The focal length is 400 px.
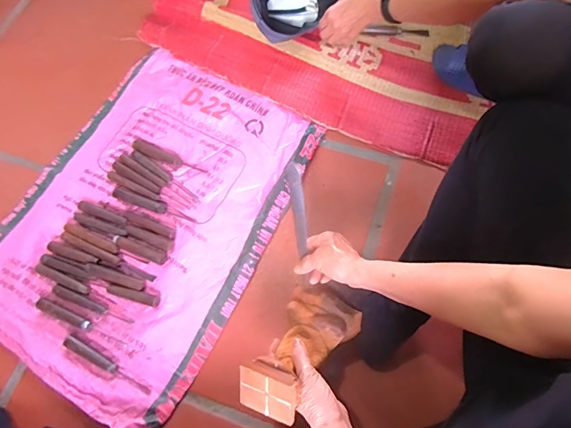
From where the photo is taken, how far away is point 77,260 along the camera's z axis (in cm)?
78.1

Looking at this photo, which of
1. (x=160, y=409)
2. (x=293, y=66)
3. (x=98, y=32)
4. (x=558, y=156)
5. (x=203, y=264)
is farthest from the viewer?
(x=98, y=32)

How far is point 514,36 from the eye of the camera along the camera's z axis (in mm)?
427

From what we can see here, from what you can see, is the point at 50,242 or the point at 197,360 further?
the point at 50,242

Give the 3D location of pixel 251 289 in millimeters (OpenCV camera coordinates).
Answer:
(-58, 132, 724)

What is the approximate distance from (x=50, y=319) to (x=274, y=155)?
497 millimetres

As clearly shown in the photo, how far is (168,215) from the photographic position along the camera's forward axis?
2.598 feet

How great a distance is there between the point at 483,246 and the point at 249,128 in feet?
1.684

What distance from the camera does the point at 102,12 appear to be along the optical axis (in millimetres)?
1091

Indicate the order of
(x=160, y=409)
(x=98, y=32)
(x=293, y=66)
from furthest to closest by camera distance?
(x=98, y=32) → (x=293, y=66) → (x=160, y=409)

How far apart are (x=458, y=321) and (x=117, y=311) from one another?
1.907 ft

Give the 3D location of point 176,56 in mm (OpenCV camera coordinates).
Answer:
(-242, -353, 903)

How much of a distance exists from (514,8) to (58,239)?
0.821 meters

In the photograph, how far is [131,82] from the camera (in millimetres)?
905

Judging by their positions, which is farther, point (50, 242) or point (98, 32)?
point (98, 32)

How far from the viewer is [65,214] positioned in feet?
2.675

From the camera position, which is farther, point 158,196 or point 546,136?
point 158,196

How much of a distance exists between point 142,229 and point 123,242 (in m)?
0.043

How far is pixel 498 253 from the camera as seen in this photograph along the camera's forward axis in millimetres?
475

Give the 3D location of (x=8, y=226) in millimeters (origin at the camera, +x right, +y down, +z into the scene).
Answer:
(-531, 23, 821)

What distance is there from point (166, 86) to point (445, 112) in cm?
59.3

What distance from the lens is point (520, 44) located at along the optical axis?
16.87 inches

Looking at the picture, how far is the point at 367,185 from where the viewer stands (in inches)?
29.99
